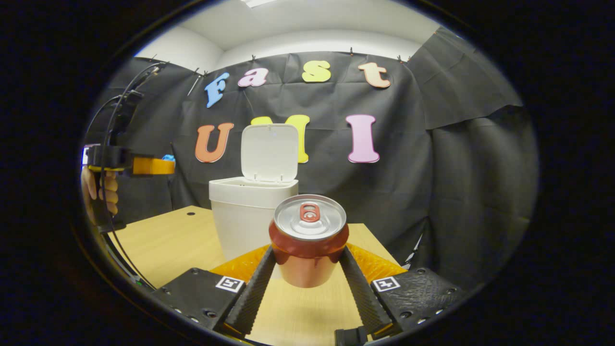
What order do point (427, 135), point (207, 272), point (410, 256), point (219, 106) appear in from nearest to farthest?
point (207, 272), point (427, 135), point (410, 256), point (219, 106)

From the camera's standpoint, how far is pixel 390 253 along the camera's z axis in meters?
0.771

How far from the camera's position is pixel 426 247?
2.094 ft

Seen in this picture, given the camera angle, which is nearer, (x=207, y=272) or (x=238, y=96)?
(x=207, y=272)

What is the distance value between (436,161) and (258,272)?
0.943m

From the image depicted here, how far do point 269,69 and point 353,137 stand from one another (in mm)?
851

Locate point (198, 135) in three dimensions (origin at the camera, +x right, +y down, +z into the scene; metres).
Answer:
(-0.807, -0.346, 0.857)

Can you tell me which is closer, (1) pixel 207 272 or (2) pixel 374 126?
(1) pixel 207 272

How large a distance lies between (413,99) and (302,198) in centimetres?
102.5

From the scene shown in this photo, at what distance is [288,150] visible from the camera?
467mm

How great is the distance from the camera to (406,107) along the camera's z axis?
0.689 metres

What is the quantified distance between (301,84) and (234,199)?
89.7cm

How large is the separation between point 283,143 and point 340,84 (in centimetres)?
68.6

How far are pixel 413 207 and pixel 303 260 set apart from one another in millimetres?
882

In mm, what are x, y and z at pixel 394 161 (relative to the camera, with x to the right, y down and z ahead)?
(461, -99, 739)

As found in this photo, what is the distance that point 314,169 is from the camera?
31.68 inches

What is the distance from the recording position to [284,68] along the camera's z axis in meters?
0.820

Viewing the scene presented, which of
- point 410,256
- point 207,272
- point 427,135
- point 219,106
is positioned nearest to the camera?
point 207,272

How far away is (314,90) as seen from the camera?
2.635 ft

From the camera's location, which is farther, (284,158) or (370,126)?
(370,126)

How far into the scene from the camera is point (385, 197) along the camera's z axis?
0.764m

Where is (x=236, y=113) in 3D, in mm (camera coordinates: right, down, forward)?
(-477, -478, 843)

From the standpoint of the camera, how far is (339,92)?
2.576ft
